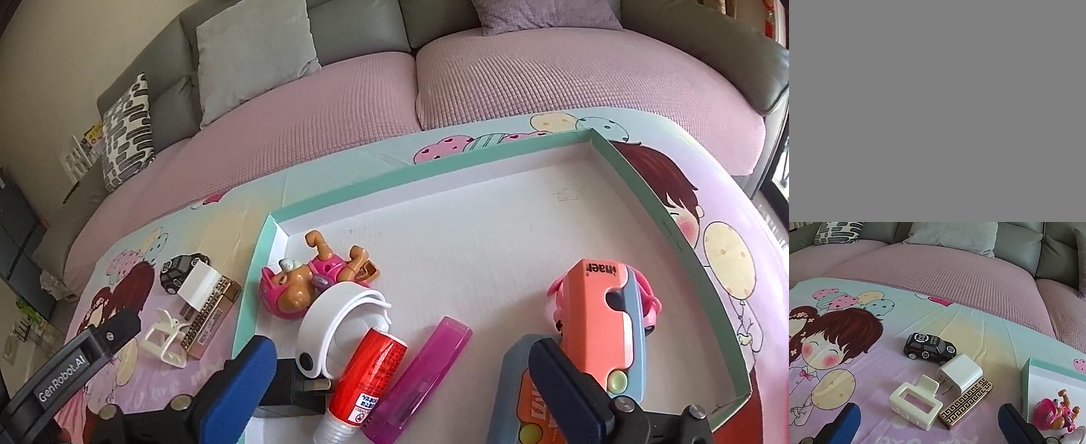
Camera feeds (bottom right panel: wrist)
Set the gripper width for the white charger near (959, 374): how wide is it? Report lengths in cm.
5 centimetres
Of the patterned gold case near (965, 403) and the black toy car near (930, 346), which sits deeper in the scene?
The black toy car
